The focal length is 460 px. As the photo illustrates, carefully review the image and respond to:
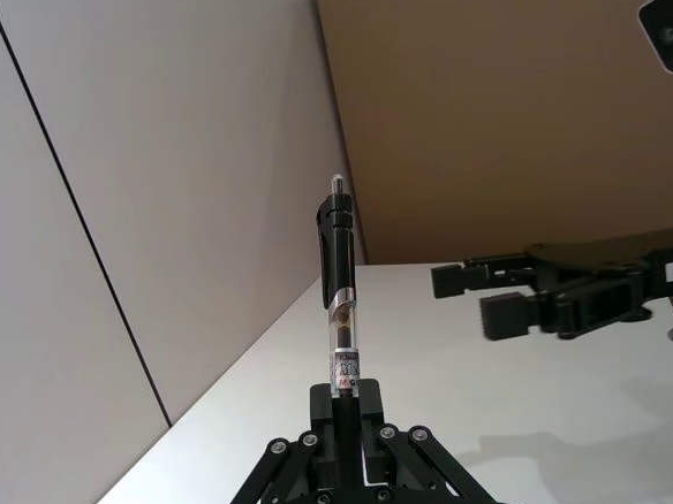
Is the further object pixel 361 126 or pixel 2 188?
pixel 361 126

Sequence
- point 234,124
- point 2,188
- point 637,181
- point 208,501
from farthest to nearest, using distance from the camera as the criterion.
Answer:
point 637,181
point 234,124
point 208,501
point 2,188

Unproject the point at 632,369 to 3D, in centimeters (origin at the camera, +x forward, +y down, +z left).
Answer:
(45.0, 11.6, -29.1)

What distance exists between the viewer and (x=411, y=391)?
484 mm

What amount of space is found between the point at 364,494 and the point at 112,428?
400 millimetres

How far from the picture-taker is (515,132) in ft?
2.421

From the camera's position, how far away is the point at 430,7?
28.17 inches

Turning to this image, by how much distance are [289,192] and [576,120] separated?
18.03 inches

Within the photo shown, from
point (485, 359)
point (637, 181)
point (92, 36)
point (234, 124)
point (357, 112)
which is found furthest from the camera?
point (357, 112)

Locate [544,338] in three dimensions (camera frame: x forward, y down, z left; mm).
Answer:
(525, 100, -239)

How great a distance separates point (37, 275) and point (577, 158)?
0.736 metres

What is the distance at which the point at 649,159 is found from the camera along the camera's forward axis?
67.3cm

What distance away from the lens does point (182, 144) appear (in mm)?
534

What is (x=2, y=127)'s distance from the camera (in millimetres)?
361

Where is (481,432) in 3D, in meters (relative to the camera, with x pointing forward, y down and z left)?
(0.413, 0.163, -0.130)

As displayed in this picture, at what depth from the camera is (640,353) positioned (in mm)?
472

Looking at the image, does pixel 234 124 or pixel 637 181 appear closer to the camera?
pixel 234 124

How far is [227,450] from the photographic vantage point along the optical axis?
1.486 feet

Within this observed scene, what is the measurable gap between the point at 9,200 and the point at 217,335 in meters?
0.287

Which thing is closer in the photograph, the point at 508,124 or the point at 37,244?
the point at 37,244

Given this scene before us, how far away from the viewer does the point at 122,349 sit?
0.457m

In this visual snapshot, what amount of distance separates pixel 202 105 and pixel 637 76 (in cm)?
59.9

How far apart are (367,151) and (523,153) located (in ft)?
0.917
